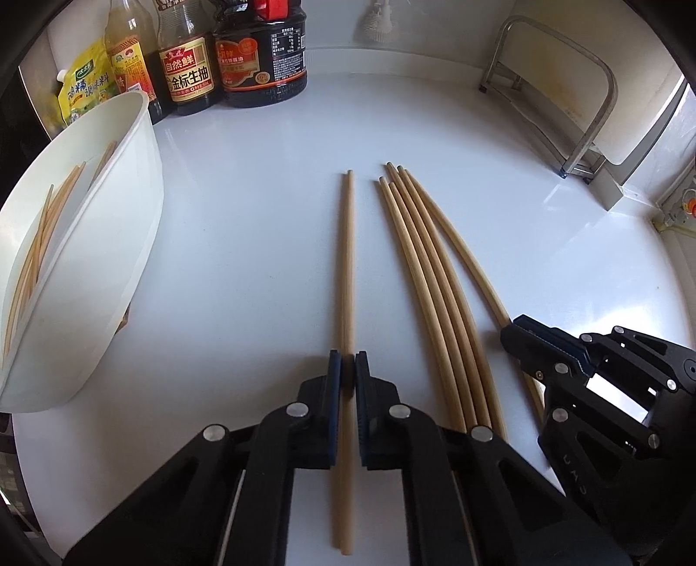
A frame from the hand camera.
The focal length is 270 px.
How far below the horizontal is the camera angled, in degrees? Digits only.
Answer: 64
